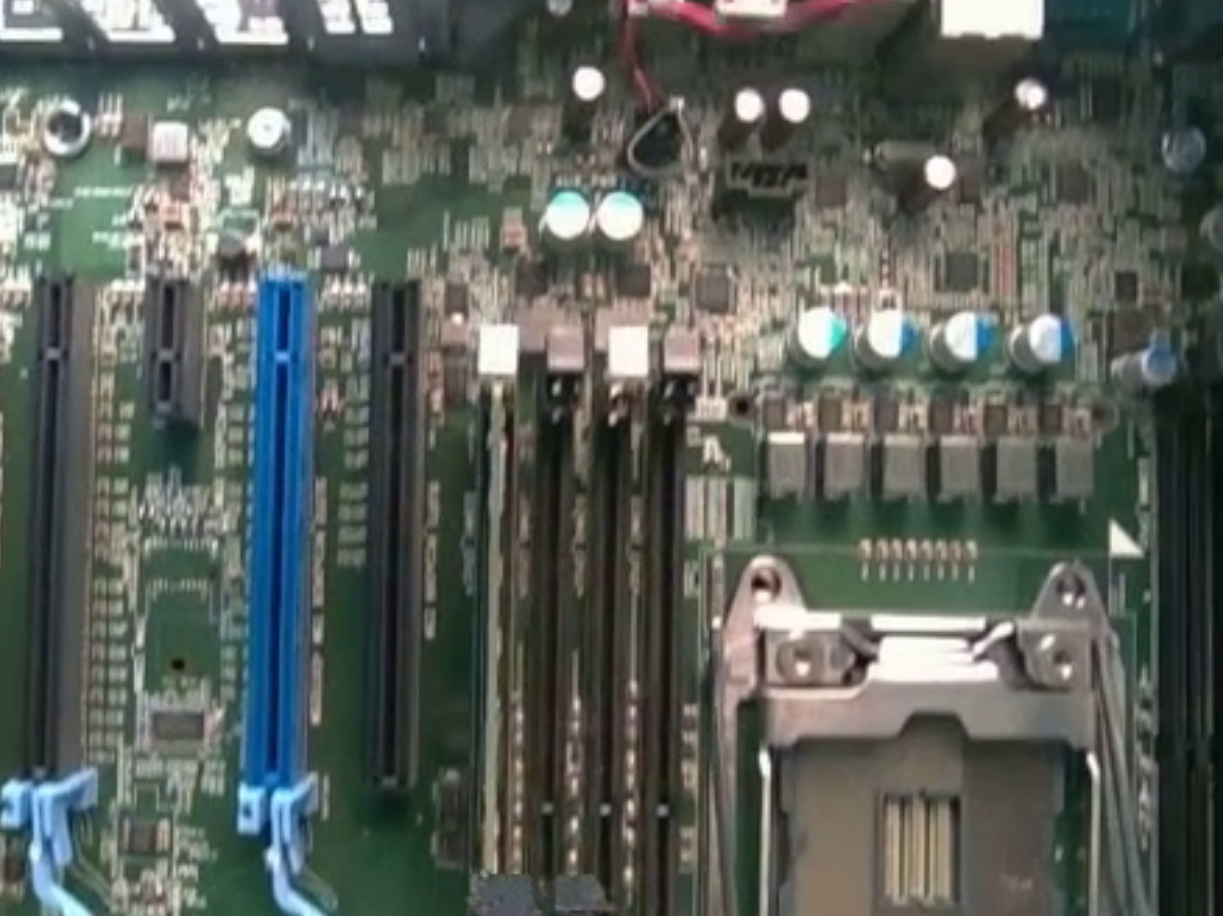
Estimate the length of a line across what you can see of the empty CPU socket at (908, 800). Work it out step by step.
Real size ≈ 6.6 cm
Edges: (735, 800), (1101, 800)
Size in the image = 1101 − 735 = 366 px
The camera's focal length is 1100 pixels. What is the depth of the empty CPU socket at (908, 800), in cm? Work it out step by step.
Depth = focal length × real size / size in the image = 1100 × 6.6 / 366 = 19.8 cm
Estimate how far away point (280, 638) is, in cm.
19.6
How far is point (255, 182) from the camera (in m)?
0.207
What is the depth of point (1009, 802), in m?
0.198
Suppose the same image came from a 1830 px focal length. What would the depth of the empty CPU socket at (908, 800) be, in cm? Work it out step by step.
Depth = focal length × real size / size in the image = 1830 × 6.6 / 366 = 33.0 cm
